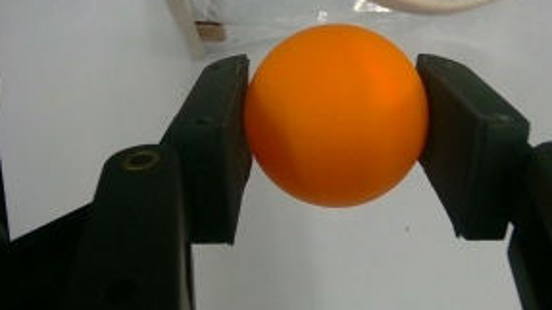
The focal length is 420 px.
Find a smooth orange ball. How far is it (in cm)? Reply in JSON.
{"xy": [335, 106], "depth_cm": 8.8}
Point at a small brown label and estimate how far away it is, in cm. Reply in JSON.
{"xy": [208, 27], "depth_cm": 27.0}
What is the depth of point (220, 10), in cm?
32.3
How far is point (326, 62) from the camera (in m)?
0.092
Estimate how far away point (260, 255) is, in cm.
30.6
